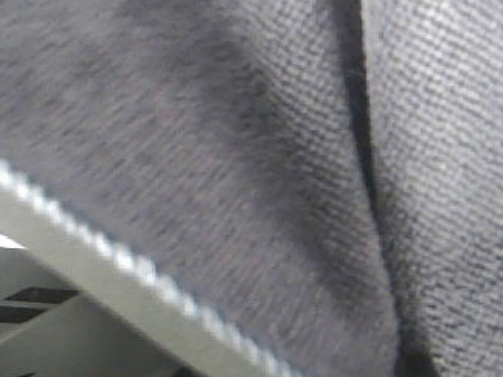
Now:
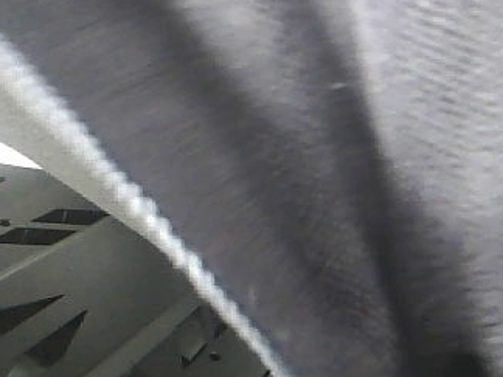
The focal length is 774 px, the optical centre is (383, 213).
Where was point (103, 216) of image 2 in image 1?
[73, 294]
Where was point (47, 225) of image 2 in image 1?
[19, 303]
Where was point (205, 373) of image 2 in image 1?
out of view
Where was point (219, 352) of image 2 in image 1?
out of view
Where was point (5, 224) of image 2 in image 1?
out of view
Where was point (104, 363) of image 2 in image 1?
out of view
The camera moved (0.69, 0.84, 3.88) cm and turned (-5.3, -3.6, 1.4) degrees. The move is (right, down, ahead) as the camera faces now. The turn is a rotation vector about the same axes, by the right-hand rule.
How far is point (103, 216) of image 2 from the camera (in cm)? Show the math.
In image 1: (73, 294)
Lens distortion: small
Without the rotation = (73, 294) rotated by (5.3, 3.6, -1.4) degrees = (131, 228)
Parallax in x = 131 − 103 = 28 px
Pixels from centre = 131 − 383 = -252 px
Depth = (focal length × move right − pixels from centre × move ahead) ÷ parallax = (774 × 0.69 − (-252) × 3.88) ÷ 28 = (534.06 − (-977.76)) ÷ 28 = 1511.82 ÷ 28 = 54.0 cm
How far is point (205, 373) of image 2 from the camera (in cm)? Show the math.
In image 1: out of view, so can't triangulate
Depth ≈ 46.1 cm
